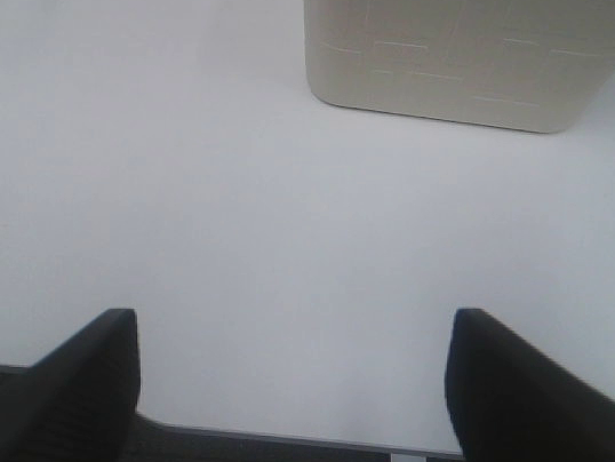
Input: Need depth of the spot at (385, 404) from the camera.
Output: 31.1 cm.
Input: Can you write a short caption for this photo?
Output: A robot gripper's dark fingers over a pale tabletop, with part of a beige container at the far side.
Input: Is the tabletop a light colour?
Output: Yes, it is.
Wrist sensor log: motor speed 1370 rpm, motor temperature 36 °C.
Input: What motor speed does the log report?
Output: The log reports a motor speed of 1370 rpm.
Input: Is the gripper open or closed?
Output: The gripper is open, with its two dark fingers spread apart.
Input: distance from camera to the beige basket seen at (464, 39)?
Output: 34.3 cm.
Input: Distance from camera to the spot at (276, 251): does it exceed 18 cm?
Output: Yes.
